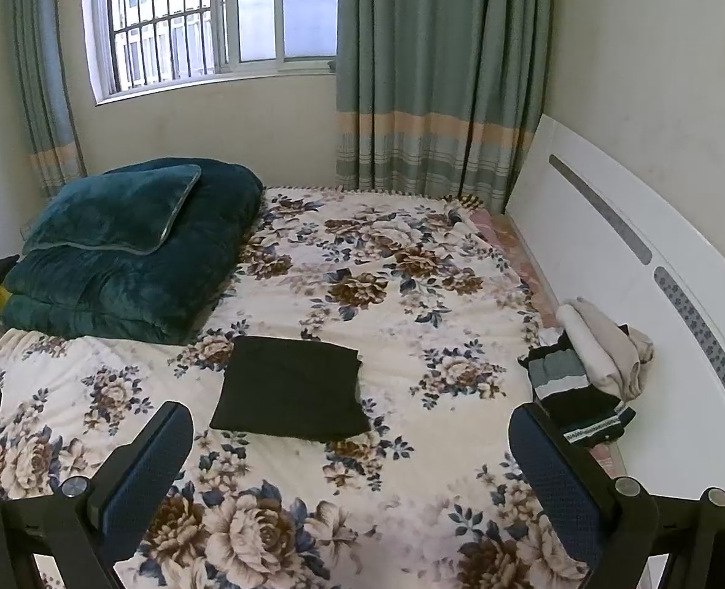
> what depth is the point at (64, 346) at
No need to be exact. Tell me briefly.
Somewhere near 82 centimeters.
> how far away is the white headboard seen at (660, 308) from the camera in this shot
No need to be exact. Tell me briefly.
Estimated at 64 centimeters.
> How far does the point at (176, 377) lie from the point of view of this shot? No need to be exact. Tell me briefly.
Depth: 79 centimeters.
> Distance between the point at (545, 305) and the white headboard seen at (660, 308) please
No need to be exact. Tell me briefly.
40 centimeters or so.
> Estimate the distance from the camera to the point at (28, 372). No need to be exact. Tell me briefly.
Roughly 73 centimeters.
